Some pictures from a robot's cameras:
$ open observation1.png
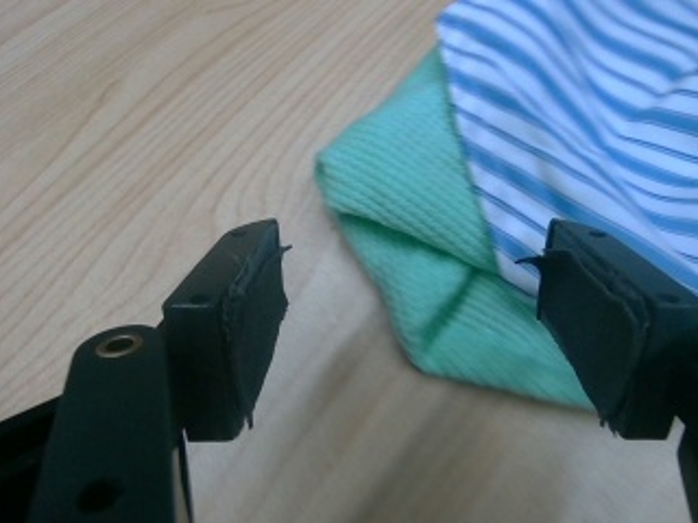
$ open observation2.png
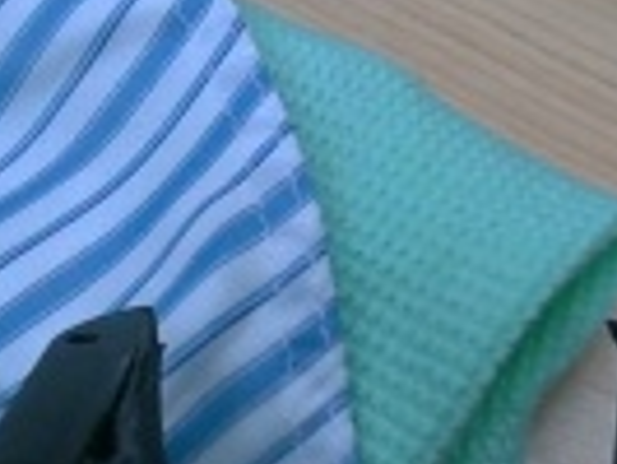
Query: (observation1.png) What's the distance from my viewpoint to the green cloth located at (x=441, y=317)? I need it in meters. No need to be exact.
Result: 0.11
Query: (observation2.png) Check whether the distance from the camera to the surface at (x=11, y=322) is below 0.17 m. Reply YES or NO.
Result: YES.
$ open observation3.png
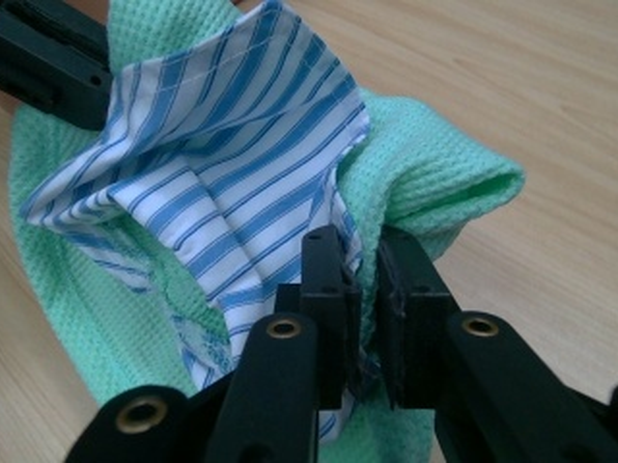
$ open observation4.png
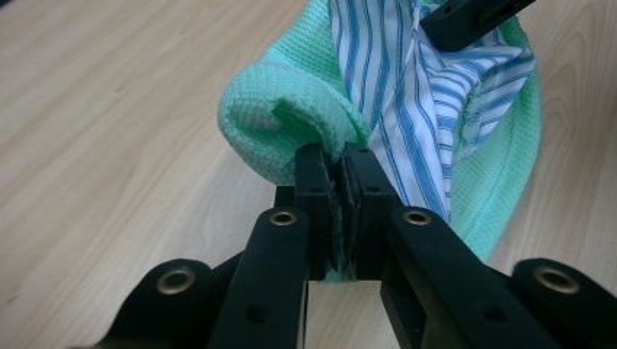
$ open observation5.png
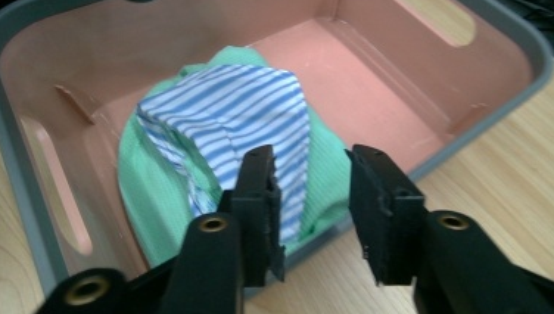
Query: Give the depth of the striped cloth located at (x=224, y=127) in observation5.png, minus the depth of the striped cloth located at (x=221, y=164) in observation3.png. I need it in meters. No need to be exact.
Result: 0.09
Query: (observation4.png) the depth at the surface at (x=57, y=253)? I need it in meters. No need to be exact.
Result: 0.20
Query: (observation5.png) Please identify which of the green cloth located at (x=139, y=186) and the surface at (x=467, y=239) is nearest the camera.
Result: surface at (x=467, y=239)
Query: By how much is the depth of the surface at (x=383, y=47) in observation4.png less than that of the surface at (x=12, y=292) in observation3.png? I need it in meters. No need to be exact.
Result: 0.08
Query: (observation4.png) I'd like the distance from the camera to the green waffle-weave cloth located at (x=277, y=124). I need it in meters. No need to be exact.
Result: 0.11
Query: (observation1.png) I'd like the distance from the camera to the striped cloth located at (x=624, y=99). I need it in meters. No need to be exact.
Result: 0.12
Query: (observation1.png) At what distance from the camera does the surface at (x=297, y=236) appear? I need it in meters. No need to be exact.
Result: 0.14
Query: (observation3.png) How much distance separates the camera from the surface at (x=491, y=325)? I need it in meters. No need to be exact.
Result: 0.07
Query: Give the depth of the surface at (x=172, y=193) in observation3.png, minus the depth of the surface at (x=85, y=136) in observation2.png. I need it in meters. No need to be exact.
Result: -0.02
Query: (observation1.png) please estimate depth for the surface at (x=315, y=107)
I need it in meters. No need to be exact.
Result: 0.16
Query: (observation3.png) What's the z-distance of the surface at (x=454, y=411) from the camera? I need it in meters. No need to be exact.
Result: 0.07
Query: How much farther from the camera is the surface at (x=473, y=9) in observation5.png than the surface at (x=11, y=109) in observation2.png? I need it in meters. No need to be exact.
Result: 0.08
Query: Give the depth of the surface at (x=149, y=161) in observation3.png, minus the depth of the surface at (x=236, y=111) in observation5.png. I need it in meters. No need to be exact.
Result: -0.11
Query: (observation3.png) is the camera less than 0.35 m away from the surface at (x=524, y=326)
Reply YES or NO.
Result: YES.
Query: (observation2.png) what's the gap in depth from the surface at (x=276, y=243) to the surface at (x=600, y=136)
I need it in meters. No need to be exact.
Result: 0.06
